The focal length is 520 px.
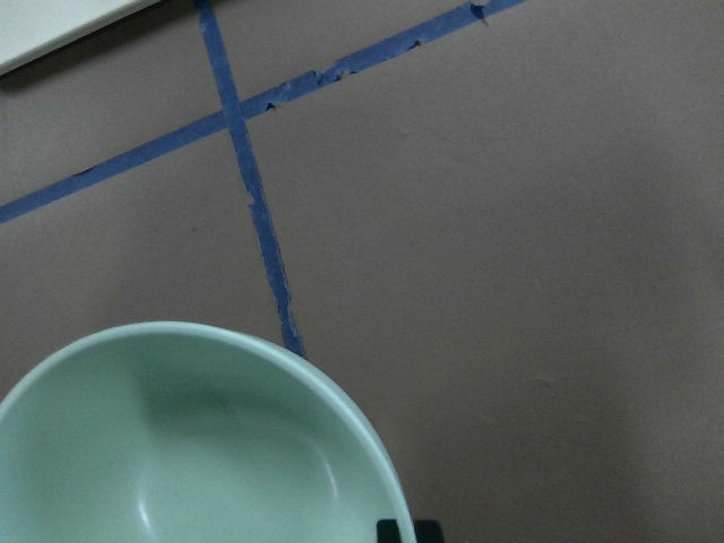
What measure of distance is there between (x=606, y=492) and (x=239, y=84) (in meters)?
0.25

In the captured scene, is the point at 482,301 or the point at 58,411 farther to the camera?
the point at 482,301

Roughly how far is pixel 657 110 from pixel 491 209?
77 mm

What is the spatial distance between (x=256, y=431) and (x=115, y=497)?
57mm

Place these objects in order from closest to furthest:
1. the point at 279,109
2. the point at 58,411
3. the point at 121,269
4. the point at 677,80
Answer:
the point at 58,411 < the point at 677,80 < the point at 279,109 < the point at 121,269

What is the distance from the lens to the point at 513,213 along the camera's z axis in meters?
0.23

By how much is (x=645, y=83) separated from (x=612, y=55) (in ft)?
0.06

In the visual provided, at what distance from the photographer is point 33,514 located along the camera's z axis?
0.602 ft

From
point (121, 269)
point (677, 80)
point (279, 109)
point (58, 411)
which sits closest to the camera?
point (58, 411)

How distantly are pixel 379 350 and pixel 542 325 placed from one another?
0.07 metres

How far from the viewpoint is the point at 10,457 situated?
0.593 ft

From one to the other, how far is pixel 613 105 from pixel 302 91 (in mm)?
141

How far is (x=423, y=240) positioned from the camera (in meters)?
0.24

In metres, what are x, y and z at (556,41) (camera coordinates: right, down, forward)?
(0.083, -0.099, 0.225)

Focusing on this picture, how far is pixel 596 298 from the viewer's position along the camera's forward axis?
8.57 inches

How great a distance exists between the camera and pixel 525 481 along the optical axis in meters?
0.22

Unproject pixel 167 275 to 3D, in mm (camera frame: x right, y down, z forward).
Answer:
(-102, 3, 274)

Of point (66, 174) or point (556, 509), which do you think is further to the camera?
point (66, 174)

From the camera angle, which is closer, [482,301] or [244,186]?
[482,301]

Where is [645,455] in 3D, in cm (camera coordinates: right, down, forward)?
(11.4, 7.5, 21.0)

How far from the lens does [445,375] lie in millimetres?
234

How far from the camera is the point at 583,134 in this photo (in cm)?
22.1

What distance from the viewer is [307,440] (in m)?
0.20
